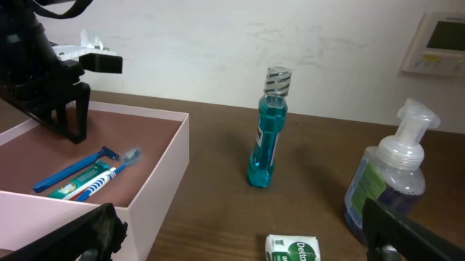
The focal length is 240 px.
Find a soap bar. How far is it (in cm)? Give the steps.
Position in the image: (286, 247)
Edges: (265, 247), (318, 247)
Span in the image = 318 - 265 = 53 px
Physical span ≈ 5.4 cm
Depth = focal length · physical span / span in the image = 240 · 5.4 / 53 = 24.5 cm
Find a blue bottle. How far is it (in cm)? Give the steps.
Position in the image: (272, 104)
Edges: (258, 125), (281, 129)
Span in the image = √((281 - 258)² + (129 - 125)²) = 23 px
Physical span ≈ 3.1 cm
Depth = focal length · physical span / span in the image = 240 · 3.1 / 23 = 32.3 cm
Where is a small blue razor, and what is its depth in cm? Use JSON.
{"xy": [107, 152], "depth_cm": 38.8}
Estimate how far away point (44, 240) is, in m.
0.06
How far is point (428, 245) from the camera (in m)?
0.06
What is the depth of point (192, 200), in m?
0.33
